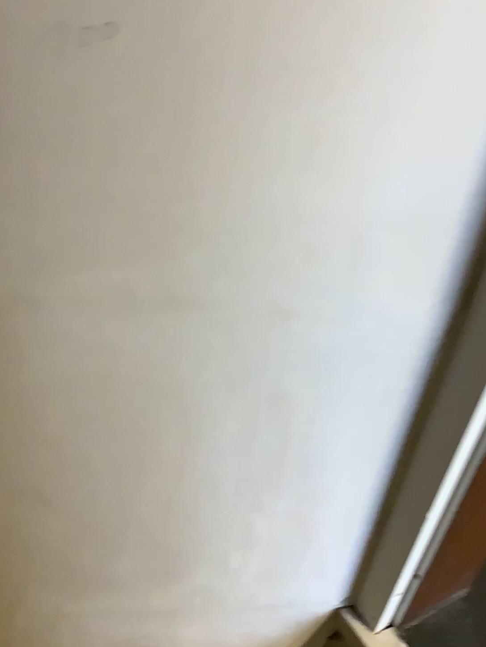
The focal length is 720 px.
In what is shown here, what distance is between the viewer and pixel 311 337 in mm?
587

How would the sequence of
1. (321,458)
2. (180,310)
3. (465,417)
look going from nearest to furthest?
(180,310) < (465,417) < (321,458)

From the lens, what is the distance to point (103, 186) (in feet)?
1.58

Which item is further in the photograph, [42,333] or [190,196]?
[42,333]

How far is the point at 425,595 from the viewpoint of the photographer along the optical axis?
2.97 ft

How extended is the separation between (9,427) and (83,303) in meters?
0.16

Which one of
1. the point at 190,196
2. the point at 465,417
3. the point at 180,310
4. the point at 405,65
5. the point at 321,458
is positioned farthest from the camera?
the point at 321,458

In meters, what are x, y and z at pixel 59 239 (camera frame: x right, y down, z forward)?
(-0.13, -0.06, 0.51)

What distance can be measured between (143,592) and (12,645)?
0.21 meters

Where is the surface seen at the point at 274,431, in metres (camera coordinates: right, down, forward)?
(0.03, 0.10, 0.67)

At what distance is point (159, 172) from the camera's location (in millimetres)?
475

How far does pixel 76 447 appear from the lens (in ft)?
2.19

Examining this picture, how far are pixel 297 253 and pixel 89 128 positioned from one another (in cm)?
17

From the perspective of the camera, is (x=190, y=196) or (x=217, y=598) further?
(x=217, y=598)

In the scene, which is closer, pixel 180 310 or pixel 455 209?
pixel 455 209

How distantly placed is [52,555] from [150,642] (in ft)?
0.82

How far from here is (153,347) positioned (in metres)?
0.59

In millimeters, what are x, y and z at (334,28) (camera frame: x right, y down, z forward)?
(54, -172, 411)

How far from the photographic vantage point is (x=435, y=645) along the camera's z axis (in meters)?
0.88

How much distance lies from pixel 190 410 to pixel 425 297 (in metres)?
0.23

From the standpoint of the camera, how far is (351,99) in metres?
0.44

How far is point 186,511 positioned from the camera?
0.75m

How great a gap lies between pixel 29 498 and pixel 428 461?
39cm
